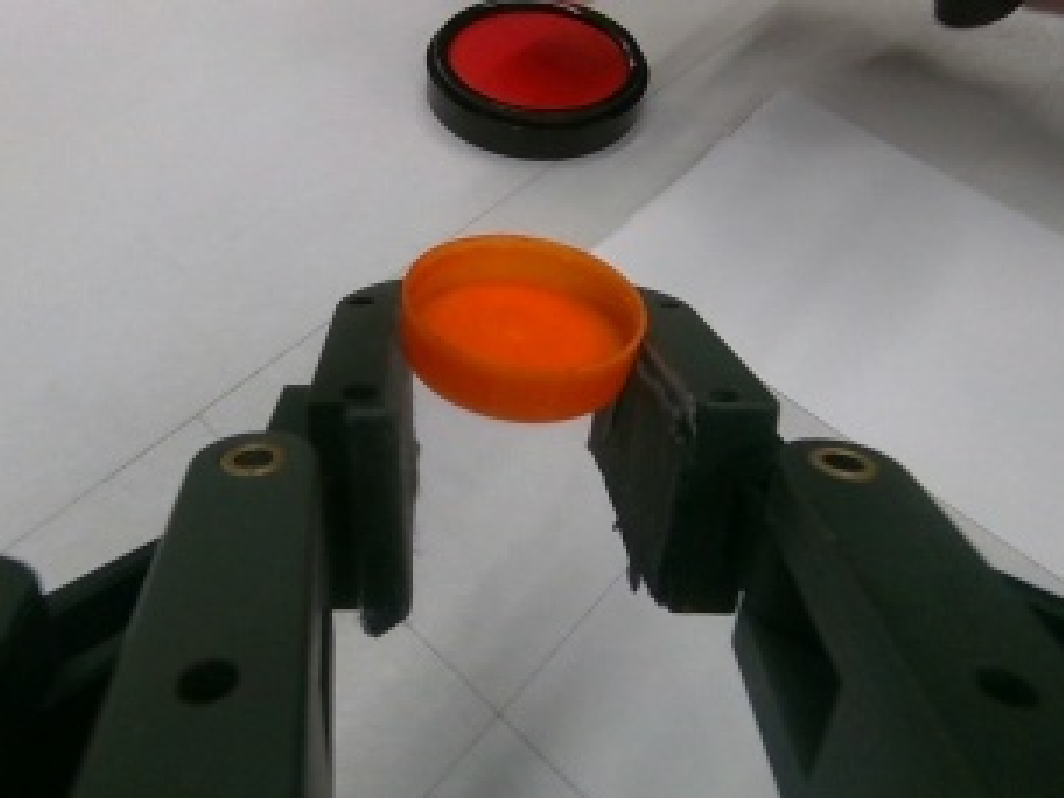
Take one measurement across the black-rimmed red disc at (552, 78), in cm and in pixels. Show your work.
Physical span ≈ 6.5 cm
Endpoints: (432, 78), (645, 78)
Span in pixels = 645 - 432 = 213 px
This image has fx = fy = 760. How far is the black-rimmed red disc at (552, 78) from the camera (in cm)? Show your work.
Depth = focal length × physical span / span in pixels = 760 × 6.5 / 213 = 23.2 cm
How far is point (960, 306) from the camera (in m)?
0.198
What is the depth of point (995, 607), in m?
0.060
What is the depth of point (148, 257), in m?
0.196
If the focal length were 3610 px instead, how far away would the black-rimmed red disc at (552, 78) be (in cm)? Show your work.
Depth = focal length × physical span / span in pixels = 3610 × 6.5 / 213 = 110.2 cm
